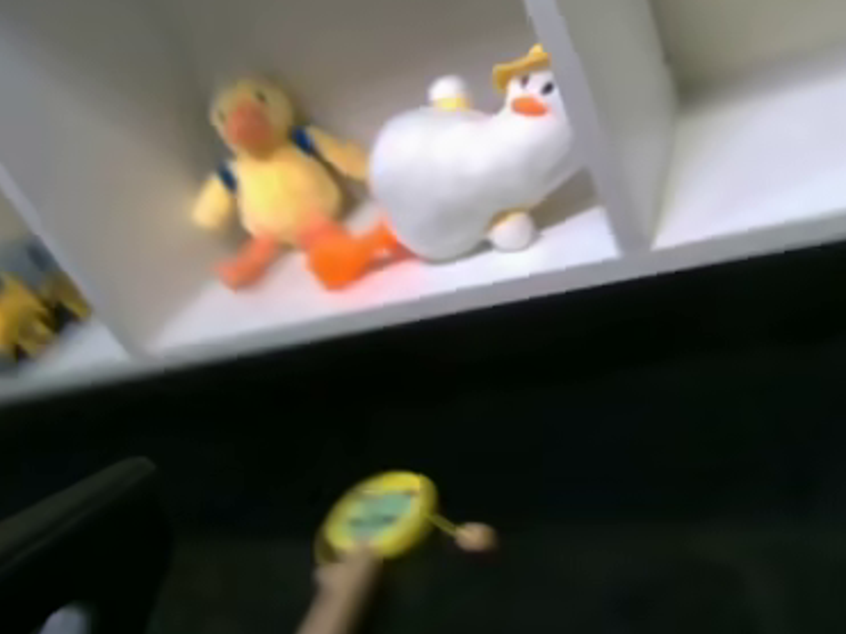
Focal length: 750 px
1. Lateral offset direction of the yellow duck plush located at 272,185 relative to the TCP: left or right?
left
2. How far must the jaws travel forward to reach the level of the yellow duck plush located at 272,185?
14.3 inches
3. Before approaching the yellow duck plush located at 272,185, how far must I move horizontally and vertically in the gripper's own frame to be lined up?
left 6.6 inches, down 4.5 inches
